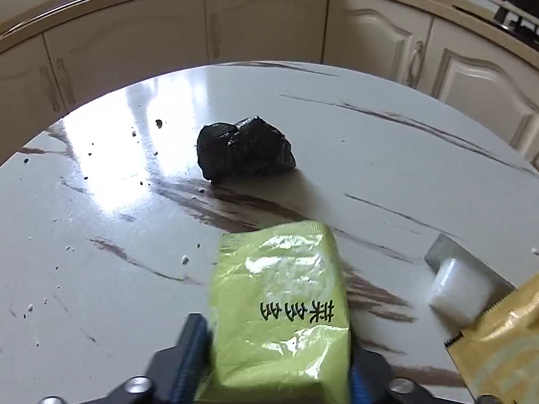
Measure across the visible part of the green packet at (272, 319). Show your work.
Real span ≈ 5.3 cm
Edges: (209, 312), (350, 329)
Span in pixels = √((350 - 209)² + (329 - 312)²) = 142 px
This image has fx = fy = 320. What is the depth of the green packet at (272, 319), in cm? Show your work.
Depth = focal length · real span / span in pixels = 320 · 5.3 / 142 = 11.9 cm
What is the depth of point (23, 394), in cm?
11.3
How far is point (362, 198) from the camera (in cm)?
20.0
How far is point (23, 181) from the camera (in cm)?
21.0
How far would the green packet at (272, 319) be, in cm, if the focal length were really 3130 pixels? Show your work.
Depth = focal length · real span / span in pixels = 3130 · 5.3 / 142 = 116.8 cm
